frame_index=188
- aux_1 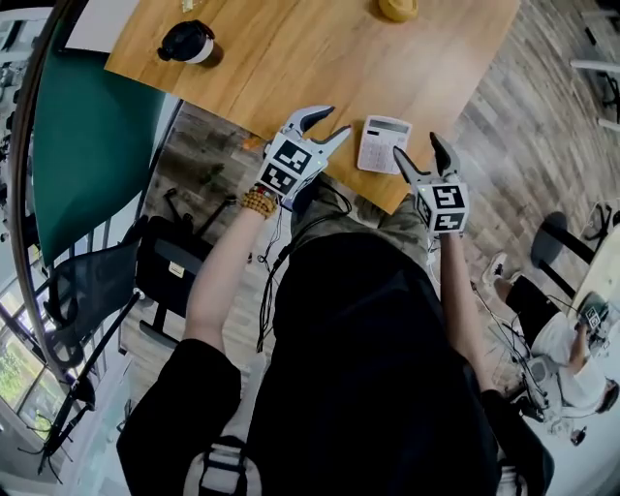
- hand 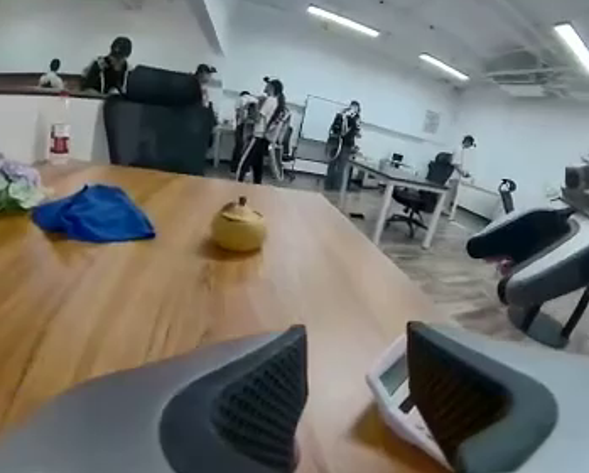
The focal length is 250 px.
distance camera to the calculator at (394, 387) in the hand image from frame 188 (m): 0.200
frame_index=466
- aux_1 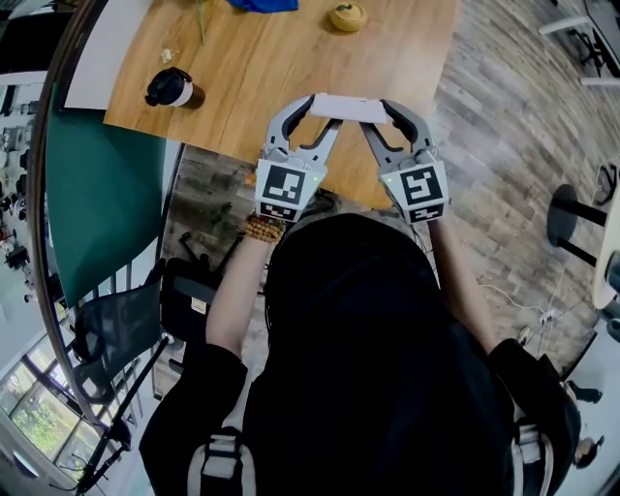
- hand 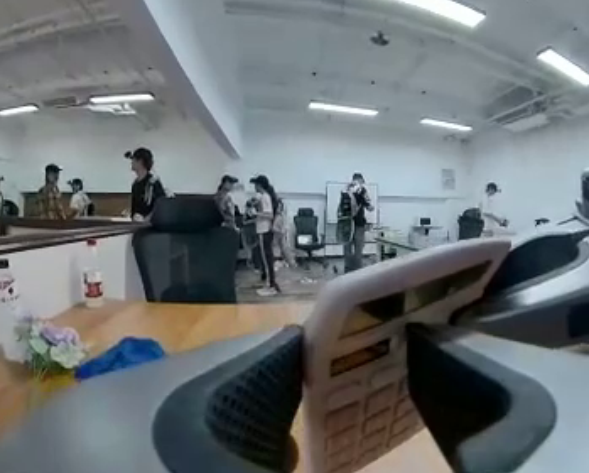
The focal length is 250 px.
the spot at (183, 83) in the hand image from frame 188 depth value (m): 1.075
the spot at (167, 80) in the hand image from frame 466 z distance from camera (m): 1.821
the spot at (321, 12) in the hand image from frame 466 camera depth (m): 2.303
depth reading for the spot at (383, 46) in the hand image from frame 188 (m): 4.087
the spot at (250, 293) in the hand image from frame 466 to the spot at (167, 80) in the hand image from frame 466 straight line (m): 2.591
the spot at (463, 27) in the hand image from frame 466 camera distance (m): 2.138
